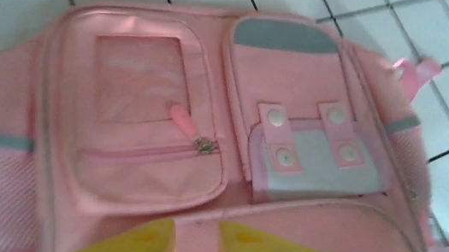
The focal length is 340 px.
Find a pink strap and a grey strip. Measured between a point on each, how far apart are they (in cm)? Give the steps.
Pink strap: pixel (416, 75), depth ≈ 42.1 cm
Grey strip: pixel (270, 34), depth ≈ 31.3 cm
Difference in the image plane ≈ 21.2 cm
Depth difference = 42.1 − 31.3 = 10.8 cm
Total distance = √(difference in the image plane² + depth difference²) = √(21.2² + 10.8²) = 23.8 cm
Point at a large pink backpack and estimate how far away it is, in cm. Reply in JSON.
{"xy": [137, 114], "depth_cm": 25.3}
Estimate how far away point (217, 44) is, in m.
0.294
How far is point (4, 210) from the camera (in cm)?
21.9
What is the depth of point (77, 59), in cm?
25.2
